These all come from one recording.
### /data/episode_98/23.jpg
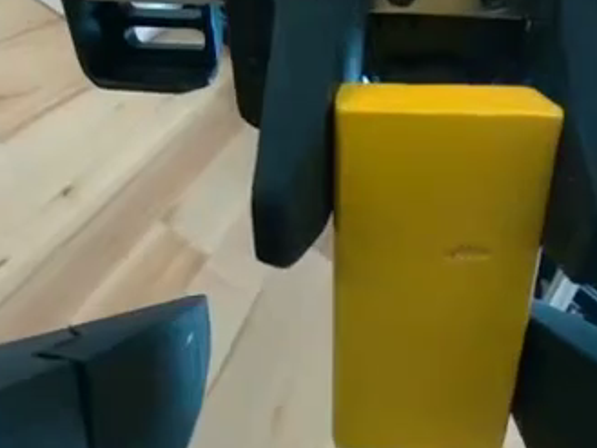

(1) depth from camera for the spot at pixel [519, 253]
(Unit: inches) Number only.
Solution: 3.3
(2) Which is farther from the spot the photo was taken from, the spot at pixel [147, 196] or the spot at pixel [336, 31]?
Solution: spot at pixel [147, 196]
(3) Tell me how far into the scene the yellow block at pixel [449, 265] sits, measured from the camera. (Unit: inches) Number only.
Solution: 3.4
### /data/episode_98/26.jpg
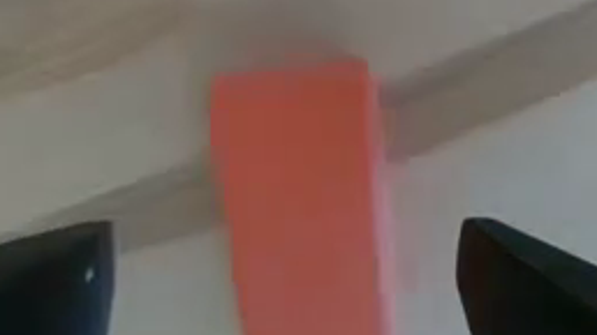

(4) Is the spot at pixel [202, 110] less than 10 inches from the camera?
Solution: yes
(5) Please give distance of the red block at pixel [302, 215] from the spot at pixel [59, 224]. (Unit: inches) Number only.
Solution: 2.1
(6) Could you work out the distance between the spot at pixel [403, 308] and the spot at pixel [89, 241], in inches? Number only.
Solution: 3.5
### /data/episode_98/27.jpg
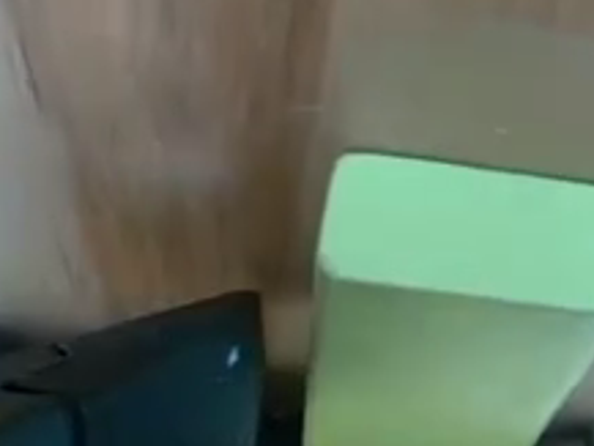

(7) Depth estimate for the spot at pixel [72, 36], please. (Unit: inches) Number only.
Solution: 3.3
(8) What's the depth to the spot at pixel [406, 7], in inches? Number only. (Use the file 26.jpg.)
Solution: 5.6
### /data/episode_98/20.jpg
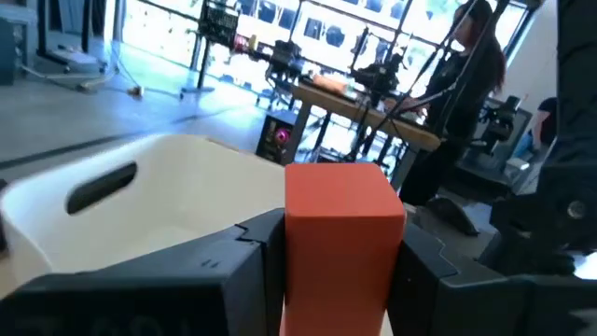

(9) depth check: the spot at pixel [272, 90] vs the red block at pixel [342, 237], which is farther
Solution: spot at pixel [272, 90]
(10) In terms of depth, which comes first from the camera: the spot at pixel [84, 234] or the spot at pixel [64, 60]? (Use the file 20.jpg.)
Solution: spot at pixel [84, 234]
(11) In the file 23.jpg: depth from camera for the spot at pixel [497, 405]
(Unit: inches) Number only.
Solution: 3.8
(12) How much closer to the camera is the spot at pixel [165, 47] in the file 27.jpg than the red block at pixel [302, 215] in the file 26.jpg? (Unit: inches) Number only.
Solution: 2.3
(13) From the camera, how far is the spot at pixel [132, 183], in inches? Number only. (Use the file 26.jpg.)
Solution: 6.0
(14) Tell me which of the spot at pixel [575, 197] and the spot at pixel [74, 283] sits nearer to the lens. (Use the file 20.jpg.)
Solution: spot at pixel [74, 283]
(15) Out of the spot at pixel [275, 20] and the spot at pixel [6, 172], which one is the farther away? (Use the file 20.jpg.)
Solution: spot at pixel [275, 20]
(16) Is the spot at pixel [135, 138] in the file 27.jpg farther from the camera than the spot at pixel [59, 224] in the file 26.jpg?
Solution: no
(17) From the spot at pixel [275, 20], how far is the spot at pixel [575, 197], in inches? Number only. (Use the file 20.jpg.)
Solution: 169.1
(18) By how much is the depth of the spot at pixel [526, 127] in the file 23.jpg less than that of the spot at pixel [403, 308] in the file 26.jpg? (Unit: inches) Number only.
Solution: 3.6
